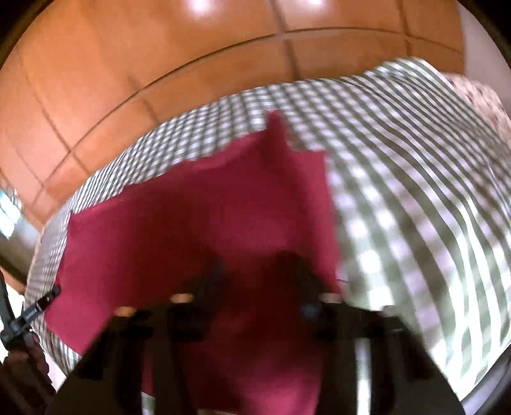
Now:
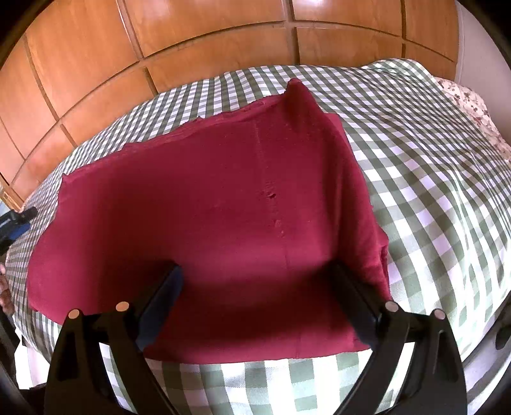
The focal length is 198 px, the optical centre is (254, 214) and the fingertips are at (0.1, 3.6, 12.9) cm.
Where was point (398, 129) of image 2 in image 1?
[401, 152]
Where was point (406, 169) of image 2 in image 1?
[402, 212]
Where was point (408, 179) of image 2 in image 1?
[403, 228]
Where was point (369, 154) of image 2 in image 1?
[357, 195]
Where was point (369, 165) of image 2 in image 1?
[353, 212]
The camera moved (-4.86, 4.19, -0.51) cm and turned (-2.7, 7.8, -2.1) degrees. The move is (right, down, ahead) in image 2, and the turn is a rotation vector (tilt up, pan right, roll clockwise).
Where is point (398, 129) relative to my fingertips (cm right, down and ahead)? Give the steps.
Match in image 1: (401, 152)
Lens distortion: too large to triangulate
Depth by eye ≈ 19.8 cm
Right of the camera ≈ 19.8 cm
Down from the camera ≈ -11.7 cm
Offset = (right, down, depth) − fingertips = (19.8, -11.7, 19.8) − (0.1, 3.6, 12.9) = (19.7, -15.3, 6.9) cm
Would the fingertips close on that exact spot? no
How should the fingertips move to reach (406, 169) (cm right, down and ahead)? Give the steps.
Match in image 1: (402, 212)
Lens distortion: too large to triangulate
Depth by eye ≈ 15.2 cm
Right of the camera ≈ 15.4 cm
Down from the camera ≈ -4.5 cm
Offset = (right, down, depth) − fingertips = (15.4, -4.5, 15.2) − (0.1, 3.6, 12.9) = (15.3, -8.1, 2.3) cm
Would the fingertips close on that exact spot? no
